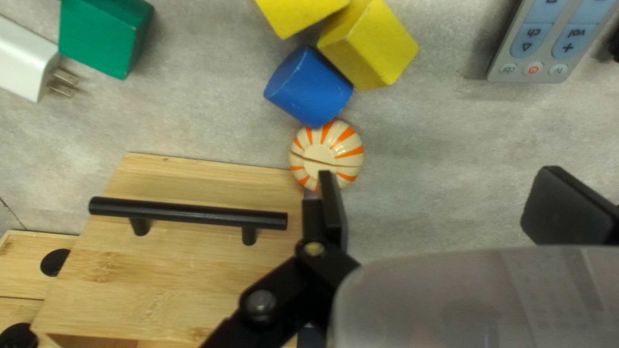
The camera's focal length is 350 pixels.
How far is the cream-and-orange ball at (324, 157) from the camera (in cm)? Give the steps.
Actual size ≈ 5.3 cm
Opposite edges: (290, 166), (363, 147)
Apparent size = √((363 - 290)² + (166 - 147)²) = 75 px
Distance = focal length · actual size / apparent size = 350 · 5.3 / 75 = 24.7 cm
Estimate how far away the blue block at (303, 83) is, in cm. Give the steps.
Actual size ≈ 4.8 cm
Opposite edges: (279, 65), (340, 110)
Apparent size = √((340 - 279)² + (110 - 65)²) = 76 px
Distance = focal length · actual size / apparent size = 350 · 4.8 / 76 = 22.1 cm
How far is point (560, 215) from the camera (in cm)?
13.3
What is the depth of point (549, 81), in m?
0.21
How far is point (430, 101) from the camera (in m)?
0.25
